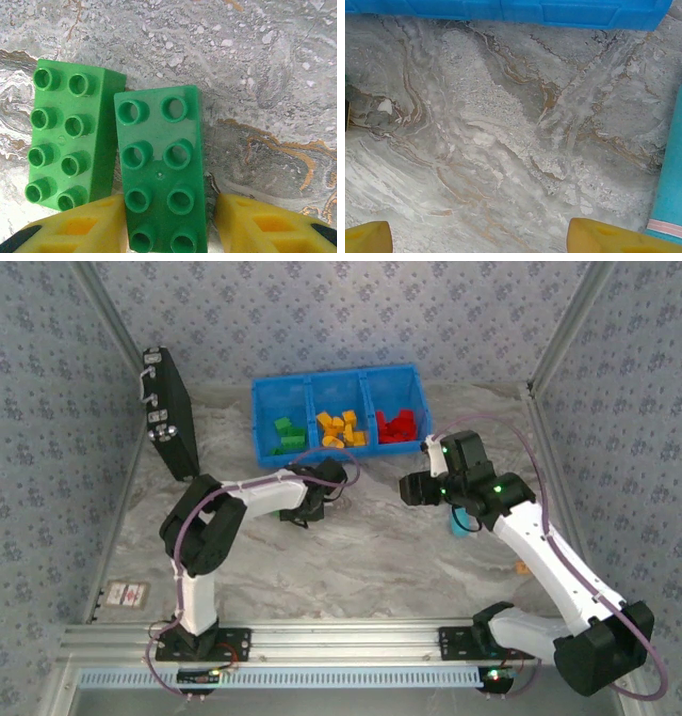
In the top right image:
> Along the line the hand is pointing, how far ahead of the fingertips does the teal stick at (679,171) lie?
4.8 inches
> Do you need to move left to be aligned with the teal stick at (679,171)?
no
